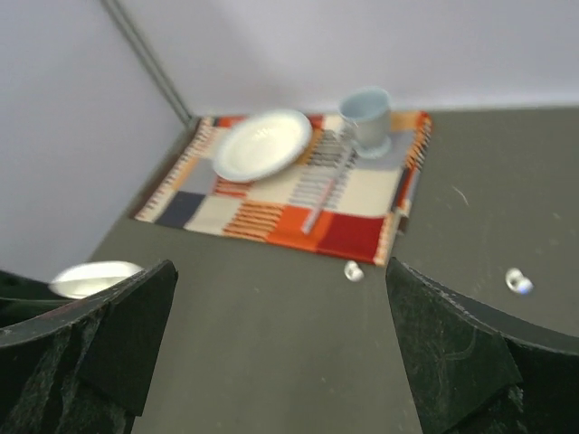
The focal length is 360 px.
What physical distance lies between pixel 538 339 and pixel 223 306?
1.662 feet

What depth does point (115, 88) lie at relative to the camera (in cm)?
78.7

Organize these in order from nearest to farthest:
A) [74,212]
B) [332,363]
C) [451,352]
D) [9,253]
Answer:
[451,352] < [332,363] < [9,253] < [74,212]

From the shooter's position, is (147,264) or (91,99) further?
(91,99)

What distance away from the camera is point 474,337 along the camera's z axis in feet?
0.27

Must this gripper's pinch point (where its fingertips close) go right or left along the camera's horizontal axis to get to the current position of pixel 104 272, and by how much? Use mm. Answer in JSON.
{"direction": "left", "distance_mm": 98}

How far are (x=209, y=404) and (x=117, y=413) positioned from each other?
406mm

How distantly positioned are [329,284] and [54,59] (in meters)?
0.67

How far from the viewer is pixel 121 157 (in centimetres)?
81.7

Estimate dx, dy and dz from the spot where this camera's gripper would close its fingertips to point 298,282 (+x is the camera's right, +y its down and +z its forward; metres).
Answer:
(0.018, 0.073, 0.377)

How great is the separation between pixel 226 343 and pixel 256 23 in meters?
0.59

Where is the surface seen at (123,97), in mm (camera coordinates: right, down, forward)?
(-380, -282, 807)

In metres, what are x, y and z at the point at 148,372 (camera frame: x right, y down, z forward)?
(-0.048, 0.052, 0.121)

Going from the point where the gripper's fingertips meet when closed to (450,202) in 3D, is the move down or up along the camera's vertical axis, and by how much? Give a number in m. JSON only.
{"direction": "up", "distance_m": 0.045}

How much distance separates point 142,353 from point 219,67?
805 millimetres

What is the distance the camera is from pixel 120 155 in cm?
81.4

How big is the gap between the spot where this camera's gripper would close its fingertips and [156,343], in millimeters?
55

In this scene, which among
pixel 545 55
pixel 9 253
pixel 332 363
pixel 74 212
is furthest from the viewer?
pixel 74 212

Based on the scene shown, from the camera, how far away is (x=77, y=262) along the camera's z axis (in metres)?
0.75

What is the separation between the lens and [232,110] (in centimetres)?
90.5

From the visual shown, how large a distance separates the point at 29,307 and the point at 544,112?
0.71m

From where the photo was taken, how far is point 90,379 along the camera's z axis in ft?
0.28

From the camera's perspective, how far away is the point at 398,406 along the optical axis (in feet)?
1.27

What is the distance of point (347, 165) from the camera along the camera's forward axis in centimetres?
63.7

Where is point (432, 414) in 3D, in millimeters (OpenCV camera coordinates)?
(43, 58, 104)

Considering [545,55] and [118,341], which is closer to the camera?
[118,341]
